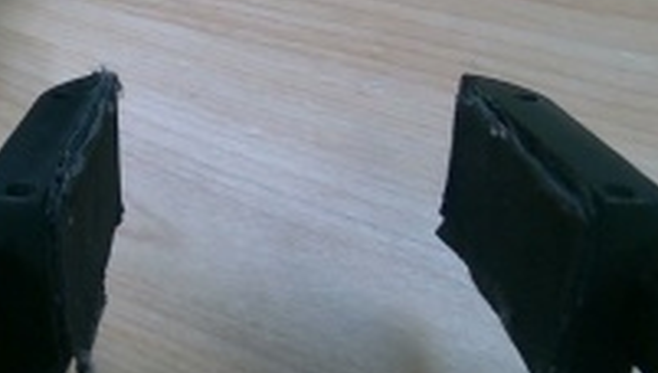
Query: Hey, which is nearer the camera, point column 24, row 178 or point column 234, row 220?
Result: Point column 24, row 178.
Query: Is it the case that point column 355, row 168 lies farther from the camera than point column 564, row 201?
Result: Yes.
Query: In this picture, how far from the camera is point column 541, row 21?
Result: 16.3 cm.
Query: Depth reading at point column 656, row 125?
Result: 15.0 cm.
